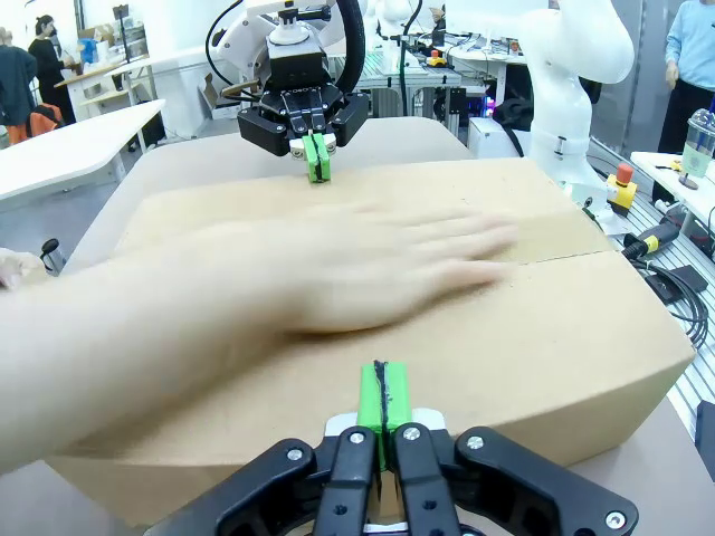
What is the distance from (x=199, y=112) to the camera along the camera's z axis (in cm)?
371.1

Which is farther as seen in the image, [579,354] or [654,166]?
[654,166]

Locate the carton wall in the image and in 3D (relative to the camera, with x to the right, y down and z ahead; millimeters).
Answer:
(560,334), at (104, 31, 186)

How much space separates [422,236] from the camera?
0.779 feet

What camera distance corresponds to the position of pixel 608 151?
318.0 centimetres

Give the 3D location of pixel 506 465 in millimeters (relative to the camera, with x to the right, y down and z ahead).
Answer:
(37, 47, 87)

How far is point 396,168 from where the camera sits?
33.8 cm

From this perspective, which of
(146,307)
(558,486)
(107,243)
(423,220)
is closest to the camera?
(558,486)

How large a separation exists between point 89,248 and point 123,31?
4.58m

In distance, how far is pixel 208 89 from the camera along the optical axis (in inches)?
148.87

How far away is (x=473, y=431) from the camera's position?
99 millimetres

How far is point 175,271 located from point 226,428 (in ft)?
0.23

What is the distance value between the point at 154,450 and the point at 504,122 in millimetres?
2252

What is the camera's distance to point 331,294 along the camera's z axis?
19.4 cm

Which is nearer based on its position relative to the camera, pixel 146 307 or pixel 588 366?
pixel 146 307

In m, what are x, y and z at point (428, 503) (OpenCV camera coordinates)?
(0.016, 0.051, 0.079)

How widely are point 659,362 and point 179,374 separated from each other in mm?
234

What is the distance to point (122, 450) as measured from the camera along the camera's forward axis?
14.3 cm
